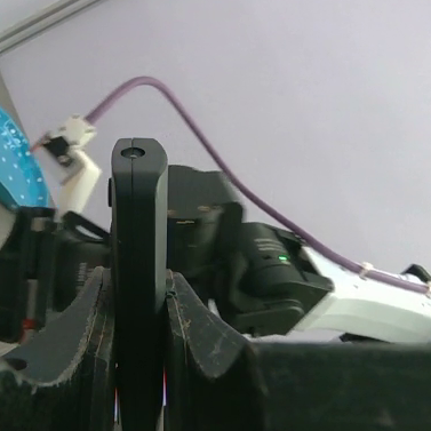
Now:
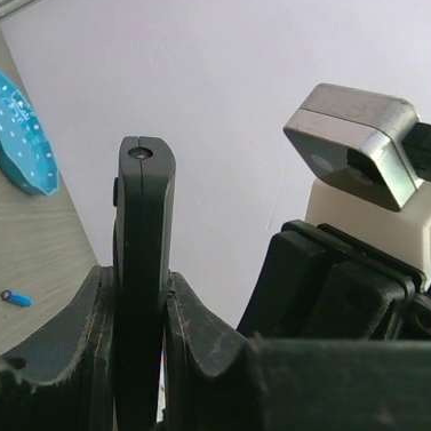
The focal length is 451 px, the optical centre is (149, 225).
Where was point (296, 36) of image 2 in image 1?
[274, 67]
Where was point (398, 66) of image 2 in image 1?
[370, 94]
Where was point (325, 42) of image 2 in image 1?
[301, 73]
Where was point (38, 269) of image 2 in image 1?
hidden
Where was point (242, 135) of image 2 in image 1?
[225, 160]
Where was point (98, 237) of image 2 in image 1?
hidden
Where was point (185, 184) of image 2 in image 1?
hidden
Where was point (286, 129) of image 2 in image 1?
moved
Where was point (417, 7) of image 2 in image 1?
[386, 40]
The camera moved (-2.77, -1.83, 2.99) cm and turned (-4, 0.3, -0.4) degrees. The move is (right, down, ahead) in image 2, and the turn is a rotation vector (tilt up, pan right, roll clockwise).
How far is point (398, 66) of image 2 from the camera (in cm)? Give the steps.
Same point in image 1: (370, 94)
Lens distortion: small
Corrected for the turn = (370, 94) rotated by (4, -0.3, 0.4) degrees = (373, 61)
Parallax in x = 373 − 398 = -25 px
Pixels from centre = 373 − 149 = 224 px
Depth = (focal length × move right − pixels from centre × move ahead) / parallax = (451 × (-2.77) − 224 × 2.99) / (-25) = (-1249.27 − 669.76) / (-25) = -1919.03 / (-25) = 76.8 cm
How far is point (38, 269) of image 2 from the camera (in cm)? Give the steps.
Same point in image 1: hidden, so can't triangulate
Depth ≈ 55.9 cm
